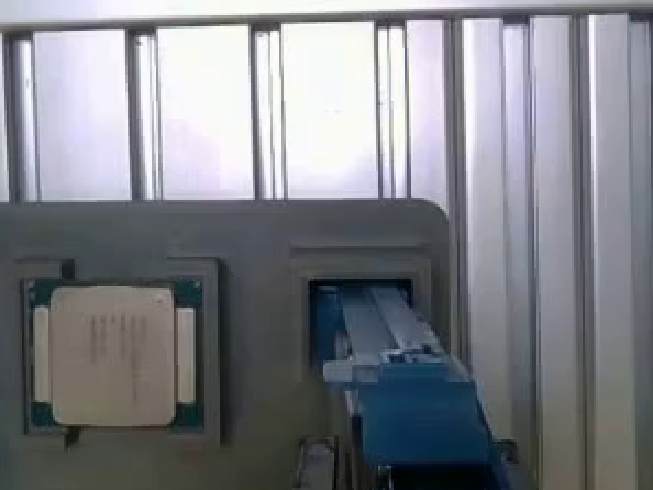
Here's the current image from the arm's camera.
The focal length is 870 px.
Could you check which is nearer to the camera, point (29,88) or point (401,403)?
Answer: point (401,403)
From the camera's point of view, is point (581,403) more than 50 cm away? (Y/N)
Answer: N
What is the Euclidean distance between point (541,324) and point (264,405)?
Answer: 9.1 cm
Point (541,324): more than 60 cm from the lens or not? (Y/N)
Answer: N
